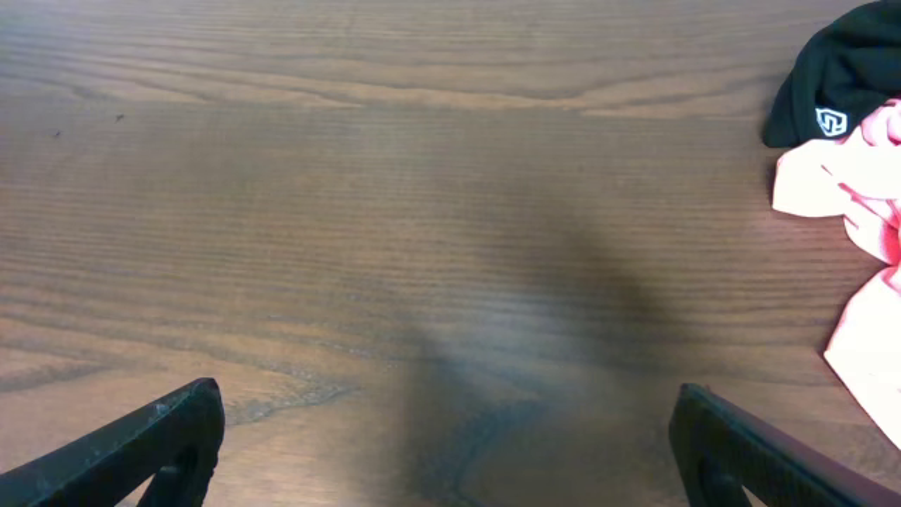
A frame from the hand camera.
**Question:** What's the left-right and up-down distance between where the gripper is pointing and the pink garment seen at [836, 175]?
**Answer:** 19.6 cm right and 1.1 cm up

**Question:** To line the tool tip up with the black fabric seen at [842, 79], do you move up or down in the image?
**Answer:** Up

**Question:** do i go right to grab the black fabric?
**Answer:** Yes

